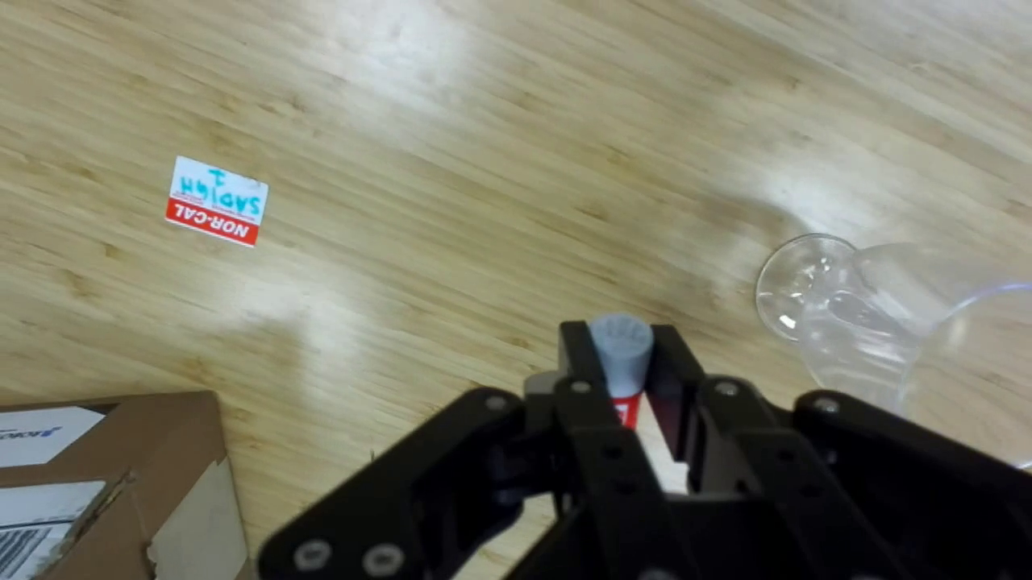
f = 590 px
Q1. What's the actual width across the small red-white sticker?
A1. The small red-white sticker is approximately 51 mm in width.

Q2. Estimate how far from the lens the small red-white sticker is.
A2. The small red-white sticker appears at a camera distance of 329 mm.

